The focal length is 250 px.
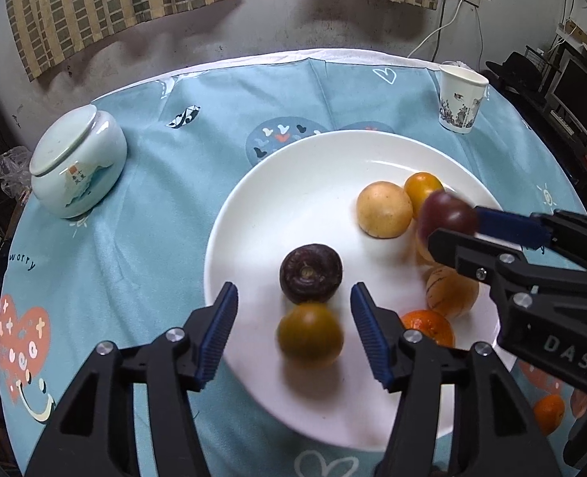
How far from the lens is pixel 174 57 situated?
648 millimetres

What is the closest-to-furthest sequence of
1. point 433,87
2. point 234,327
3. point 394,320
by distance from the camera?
point 394,320 < point 234,327 < point 433,87

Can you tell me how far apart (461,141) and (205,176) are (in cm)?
31.1

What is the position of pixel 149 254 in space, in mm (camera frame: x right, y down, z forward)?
(-123, 16, 190)

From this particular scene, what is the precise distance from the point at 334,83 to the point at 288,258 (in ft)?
0.922

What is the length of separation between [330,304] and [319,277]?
0.089 feet

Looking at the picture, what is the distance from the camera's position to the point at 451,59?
720 millimetres

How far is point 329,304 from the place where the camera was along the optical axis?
17.0cm

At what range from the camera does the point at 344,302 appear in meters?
0.170

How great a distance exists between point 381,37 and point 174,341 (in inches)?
41.68

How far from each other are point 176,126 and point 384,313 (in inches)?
12.11

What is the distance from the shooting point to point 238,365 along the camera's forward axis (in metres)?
0.126

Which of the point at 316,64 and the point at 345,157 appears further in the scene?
the point at 316,64

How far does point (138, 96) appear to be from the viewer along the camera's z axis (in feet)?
1.047

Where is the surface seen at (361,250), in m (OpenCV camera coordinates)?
(0.052, 0.010, 0.189)

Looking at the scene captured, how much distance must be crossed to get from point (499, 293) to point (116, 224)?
28.6cm

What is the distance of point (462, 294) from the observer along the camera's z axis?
5.38 inches

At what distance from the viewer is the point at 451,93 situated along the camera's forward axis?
0.232 m

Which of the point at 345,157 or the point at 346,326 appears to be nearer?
the point at 346,326

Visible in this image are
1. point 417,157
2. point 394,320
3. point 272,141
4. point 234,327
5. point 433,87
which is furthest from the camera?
point 433,87

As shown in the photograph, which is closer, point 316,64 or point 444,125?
point 444,125

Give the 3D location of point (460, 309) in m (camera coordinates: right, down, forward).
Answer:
(0.112, 0.050, 0.138)

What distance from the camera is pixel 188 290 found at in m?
0.178
